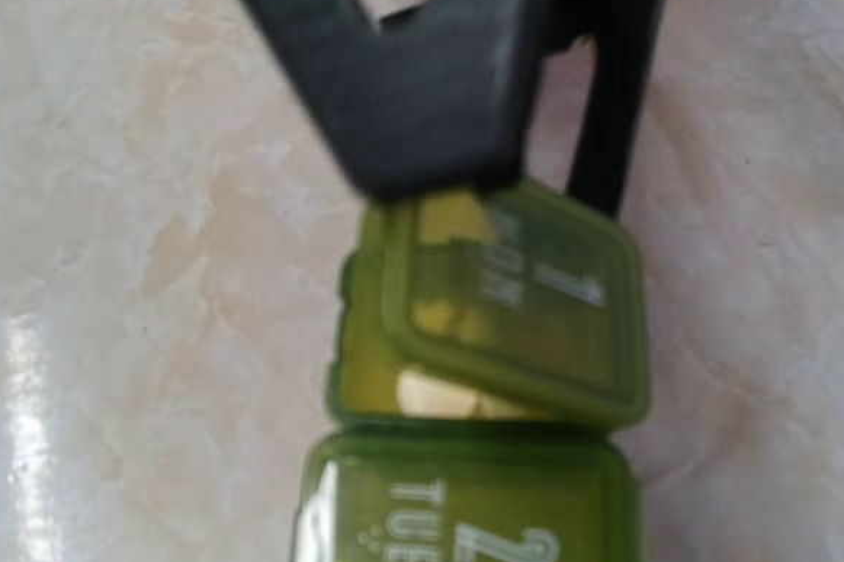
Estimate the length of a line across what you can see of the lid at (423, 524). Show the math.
Physical size ≈ 4.1 cm
Endpoints: (297, 524), (638, 524)
Apparent size = 638 − 297 = 341 px
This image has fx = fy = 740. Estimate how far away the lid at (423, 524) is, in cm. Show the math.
Depth = focal length × physical size / apparent size = 740 × 4.1 / 341 = 8.9 cm
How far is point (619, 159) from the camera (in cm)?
15.3
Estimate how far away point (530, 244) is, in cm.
9.7
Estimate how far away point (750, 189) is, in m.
0.253
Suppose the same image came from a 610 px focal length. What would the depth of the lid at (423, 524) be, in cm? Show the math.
Depth = focal length × physical size / apparent size = 610 × 4.1 / 341 = 7.3 cm
